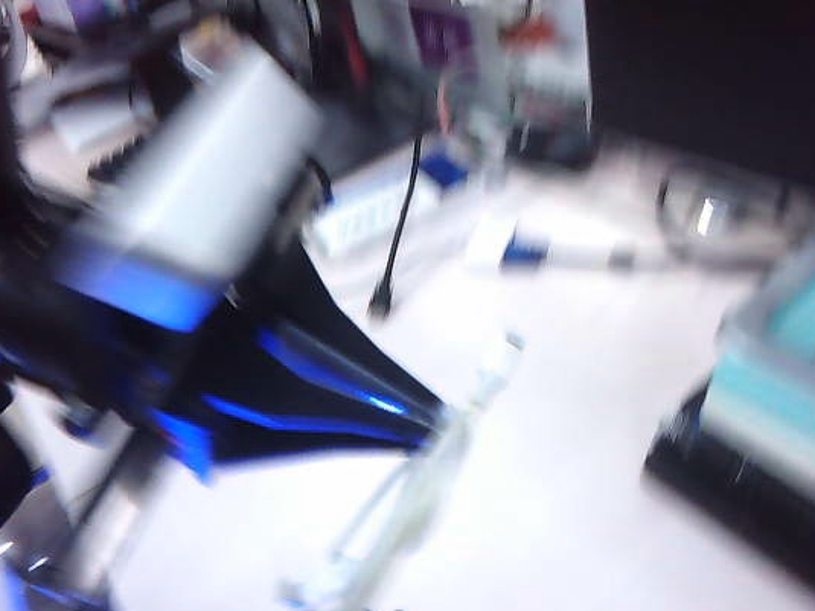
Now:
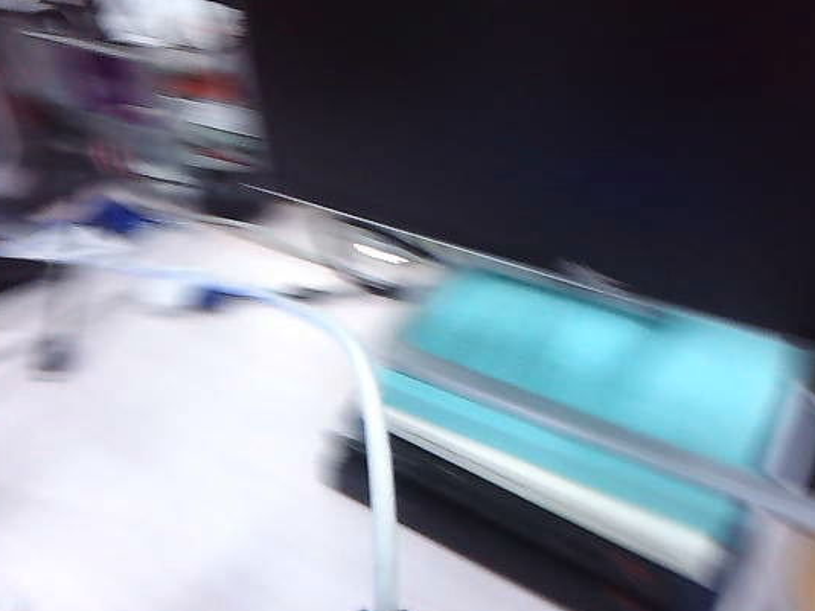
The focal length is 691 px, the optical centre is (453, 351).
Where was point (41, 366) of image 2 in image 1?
[376, 315]
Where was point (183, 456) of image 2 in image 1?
[499, 423]
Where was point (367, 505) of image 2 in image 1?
[700, 512]
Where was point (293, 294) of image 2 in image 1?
[619, 260]
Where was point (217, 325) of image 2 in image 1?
[539, 289]
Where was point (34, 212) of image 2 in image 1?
[372, 161]
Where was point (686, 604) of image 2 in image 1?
out of view
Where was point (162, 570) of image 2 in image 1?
[475, 541]
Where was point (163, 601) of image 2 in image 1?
[475, 573]
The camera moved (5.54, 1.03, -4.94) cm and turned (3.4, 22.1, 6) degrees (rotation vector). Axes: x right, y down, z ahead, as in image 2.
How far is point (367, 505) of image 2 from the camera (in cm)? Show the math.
In image 1: (700, 512)
Lens distortion: small
Without the rotation = (700, 512) rotated by (-3.4, -22.1, -6) degrees = (442, 533)
Disparity in x = 442 - 367 = 75 px
Pixels from centre = 442 - 453 = -11 px
Depth = (focal length * move right - pixels from centre * move ahead) / disparity = (691 * 5.54 - (-11) * (-4.94)) / 75 = (3828.14 - 54.34) / 75 = 3773.8 / 75 = 50.3 cm
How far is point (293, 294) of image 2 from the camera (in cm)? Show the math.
In image 1: (619, 260)
Lens distortion: small
Without the rotation = (619, 260) rotated by (-3.4, -22.1, -6) degrees = (341, 300)
Disparity in x = 341 - 293 = 48 px
Pixels from centre = 341 - 453 = -112 px
Depth = (focal length * move right - pixels from centre * move ahead) / disparity = (691 * 5.54 - (-112) * (-4.94)) / 48 = (3828.14 - 553.28) / 48 = 3274.86 / 48 = 68.2 cm
